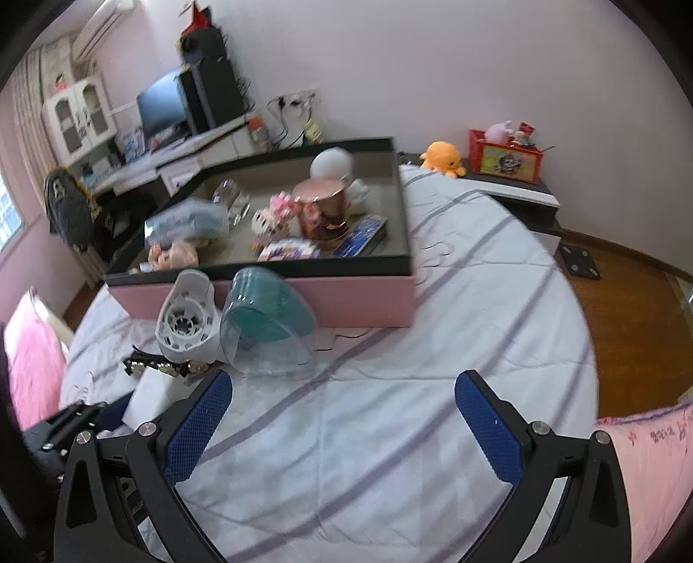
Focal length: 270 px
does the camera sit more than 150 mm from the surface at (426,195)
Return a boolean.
True
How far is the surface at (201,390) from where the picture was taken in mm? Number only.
87
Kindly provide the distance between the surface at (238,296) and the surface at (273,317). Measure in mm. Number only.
20
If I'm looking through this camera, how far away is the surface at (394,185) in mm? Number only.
299
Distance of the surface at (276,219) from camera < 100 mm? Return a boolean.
False
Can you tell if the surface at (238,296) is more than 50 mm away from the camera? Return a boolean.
True
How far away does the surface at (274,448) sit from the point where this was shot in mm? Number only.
130
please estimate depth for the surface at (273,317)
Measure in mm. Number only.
130
